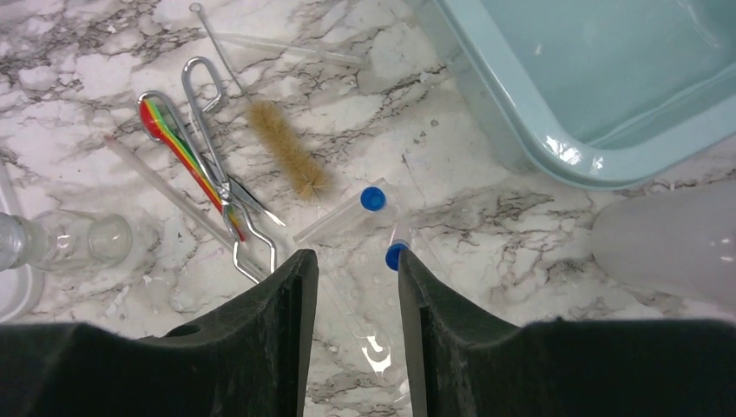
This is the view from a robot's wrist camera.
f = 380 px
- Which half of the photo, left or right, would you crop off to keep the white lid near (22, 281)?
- Right
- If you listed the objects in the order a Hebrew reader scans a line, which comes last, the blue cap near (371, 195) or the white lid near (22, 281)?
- The white lid
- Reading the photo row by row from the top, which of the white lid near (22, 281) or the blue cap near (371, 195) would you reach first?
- The blue cap
